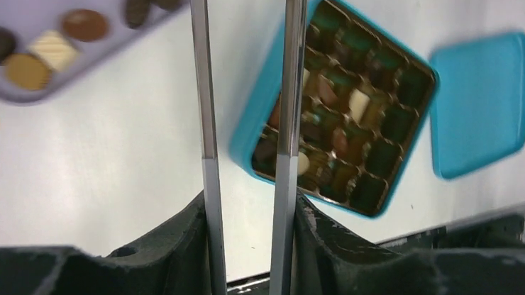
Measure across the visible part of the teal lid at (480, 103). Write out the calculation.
Real size ≈ 18.9 cm
Edge pixels: (480, 39), (480, 168)
Size in the image = 168 − 39 = 129 px
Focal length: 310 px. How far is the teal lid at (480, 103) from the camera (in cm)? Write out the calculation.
Depth = focal length × real size / size in the image = 310 × 18.9 / 129 = 45.4 cm
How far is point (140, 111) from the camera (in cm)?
29.1
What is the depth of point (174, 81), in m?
0.297
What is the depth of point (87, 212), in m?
0.292
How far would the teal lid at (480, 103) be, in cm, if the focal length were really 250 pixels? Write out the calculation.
Depth = focal length × real size / size in the image = 250 × 18.9 / 129 = 36.6 cm
